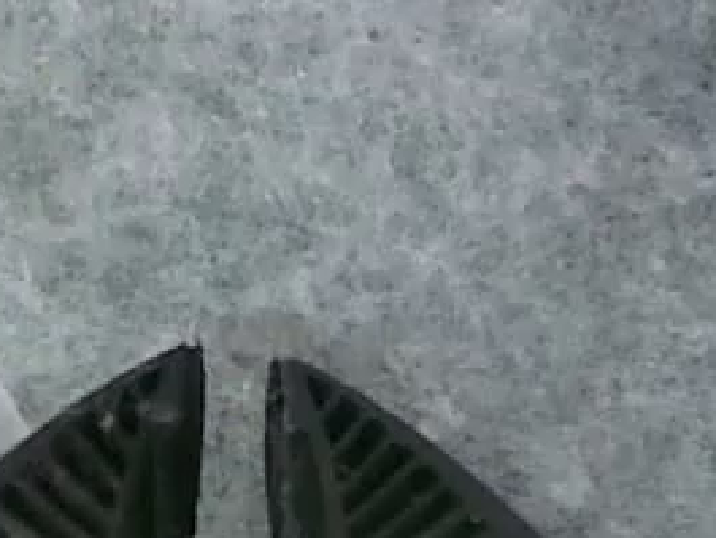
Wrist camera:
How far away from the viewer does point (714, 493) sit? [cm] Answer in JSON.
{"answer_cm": 14.2}
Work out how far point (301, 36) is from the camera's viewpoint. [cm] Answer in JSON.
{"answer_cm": 13.8}
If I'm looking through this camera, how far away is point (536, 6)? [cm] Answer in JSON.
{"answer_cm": 14.1}
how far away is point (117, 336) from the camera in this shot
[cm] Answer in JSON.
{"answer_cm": 13.6}
